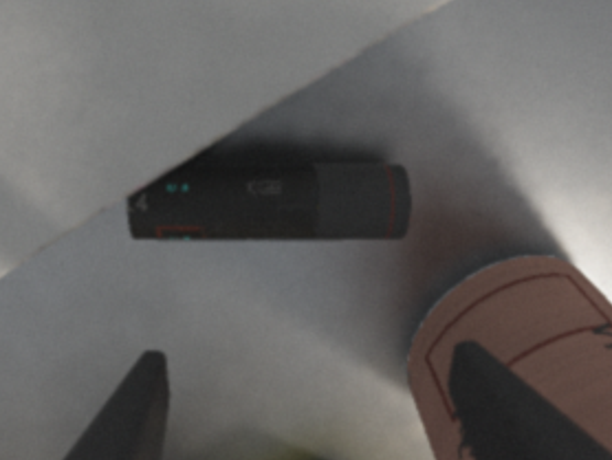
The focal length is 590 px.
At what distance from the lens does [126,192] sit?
0.09 metres

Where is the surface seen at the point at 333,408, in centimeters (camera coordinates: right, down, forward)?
(0.9, 5.7, 18.3)

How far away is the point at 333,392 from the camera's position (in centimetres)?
18.0

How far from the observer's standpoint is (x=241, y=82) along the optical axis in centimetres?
8.6

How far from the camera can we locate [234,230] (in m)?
0.13

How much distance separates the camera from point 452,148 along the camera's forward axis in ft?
0.49

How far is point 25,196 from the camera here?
0.297 feet

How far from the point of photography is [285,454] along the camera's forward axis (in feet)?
0.62

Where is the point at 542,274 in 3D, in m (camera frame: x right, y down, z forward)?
(0.064, 0.013, 0.151)

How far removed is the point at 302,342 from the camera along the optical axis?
0.17 meters
